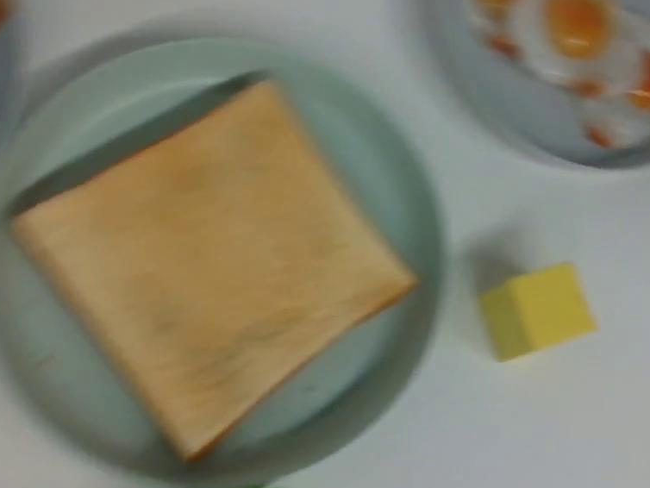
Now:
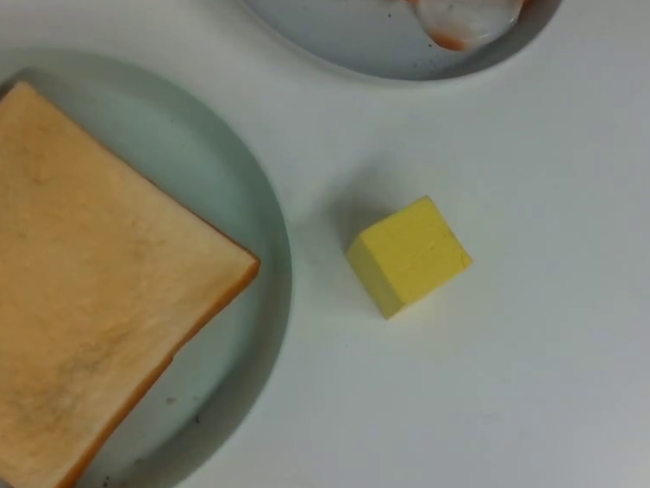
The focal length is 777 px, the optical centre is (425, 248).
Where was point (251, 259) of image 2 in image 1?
[411, 279]
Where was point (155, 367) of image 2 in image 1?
[316, 354]
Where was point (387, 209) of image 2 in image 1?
[522, 268]
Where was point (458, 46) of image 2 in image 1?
[606, 144]
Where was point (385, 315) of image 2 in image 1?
[501, 358]
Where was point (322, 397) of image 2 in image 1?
[436, 420]
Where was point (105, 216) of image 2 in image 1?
[302, 212]
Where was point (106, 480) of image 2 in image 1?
[239, 449]
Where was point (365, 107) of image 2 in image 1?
[521, 176]
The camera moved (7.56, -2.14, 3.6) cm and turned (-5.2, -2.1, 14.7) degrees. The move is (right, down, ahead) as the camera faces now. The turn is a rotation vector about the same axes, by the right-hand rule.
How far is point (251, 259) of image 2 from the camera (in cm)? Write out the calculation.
Same point in image 1: (411, 279)
Lens distortion: small
Without the rotation = (411, 279) rotated by (5.2, 2.1, -14.7) degrees = (439, 208)
Disparity in x = 439 − 251 = 188 px
Pixels from centre = 439 − 425 = 14 px
Depth = (focal length × move right − pixels from centre × move ahead) / disparity = (777 × 7.56 − 14 × 3.6) / 188 = (5874.12 − 50.4) / 188 = 5823.72 / 188 = 31.0 cm
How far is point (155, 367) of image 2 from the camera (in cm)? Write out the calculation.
Same point in image 1: (316, 354)
Lens distortion: small
Without the rotation = (316, 354) rotated by (5.2, 2.1, -14.7) degrees = (367, 304)
Disparity in x = 367 − 155 = 212 px
Pixels from centre = 367 − 425 = -58 px
Depth = (focal length × move right − pixels from centre × move ahead) / disparity = (777 × 7.56 − (-58) × 3.6) / 212 = (5874.12 − (-208.8)) / 212 = 6082.92 / 212 = 28.7 cm
